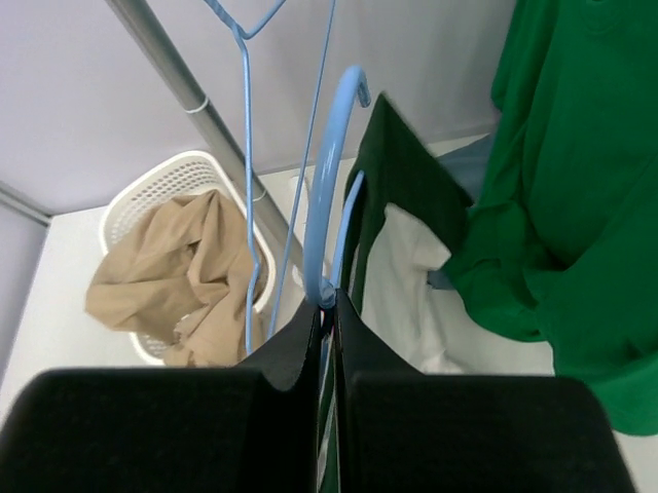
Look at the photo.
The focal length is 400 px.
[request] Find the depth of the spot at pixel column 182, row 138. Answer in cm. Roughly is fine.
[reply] Roughly 68 centimeters.
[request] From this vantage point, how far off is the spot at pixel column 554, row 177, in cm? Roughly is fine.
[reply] Roughly 39 centimeters.
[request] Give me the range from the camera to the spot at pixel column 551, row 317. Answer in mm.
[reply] Roughly 315 millimeters.
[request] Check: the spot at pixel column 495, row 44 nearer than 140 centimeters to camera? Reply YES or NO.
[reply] YES.
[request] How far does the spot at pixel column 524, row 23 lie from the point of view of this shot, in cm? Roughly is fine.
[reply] Roughly 45 centimeters.
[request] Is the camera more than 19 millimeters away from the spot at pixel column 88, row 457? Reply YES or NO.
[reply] YES.
